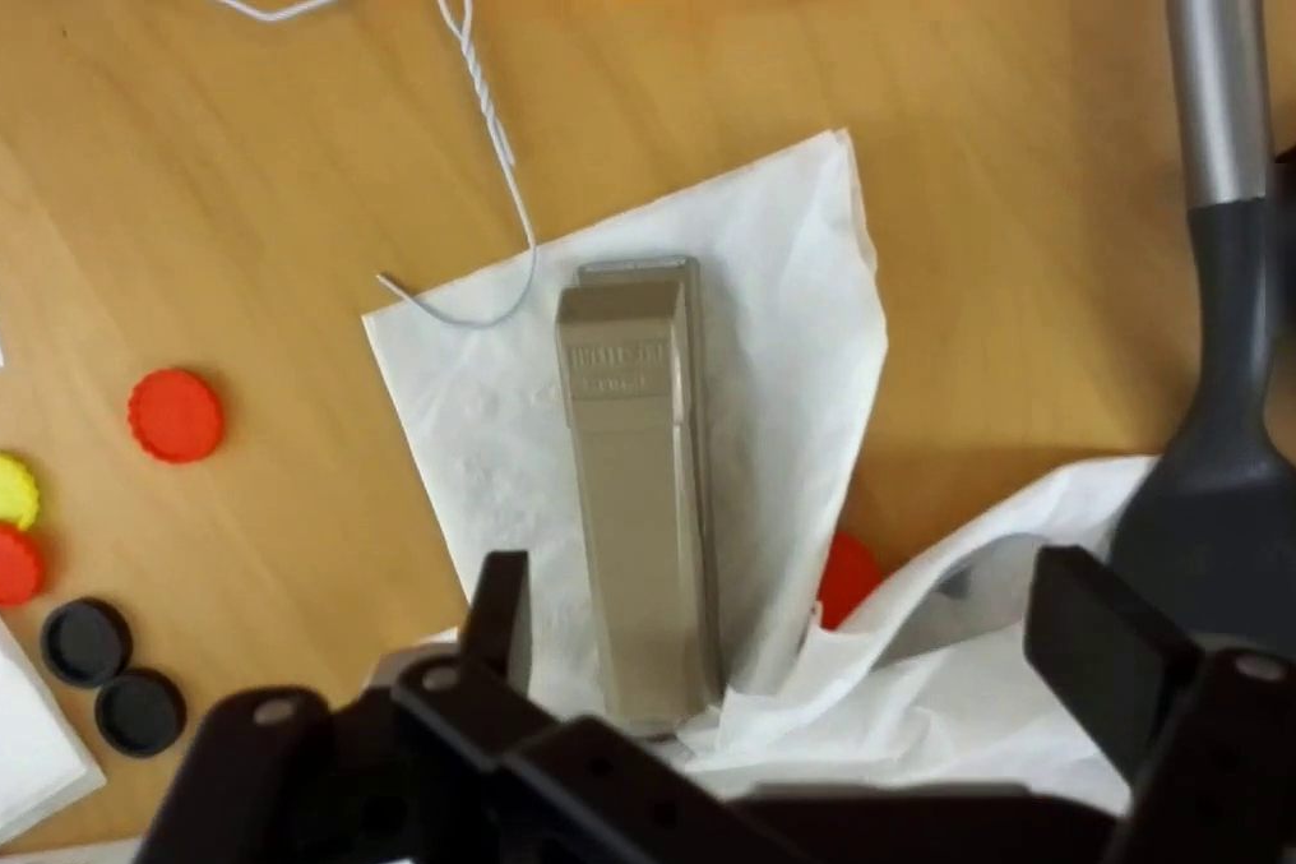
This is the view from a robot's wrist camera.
**how wide would u say the red plastic cap is
In millimeters, please.**
35

**Guess how far the black spatula is from the lens. In millimeters, please.**
271

**What's the range from the camera to the white paper napkin? In millimeters, please.**
275

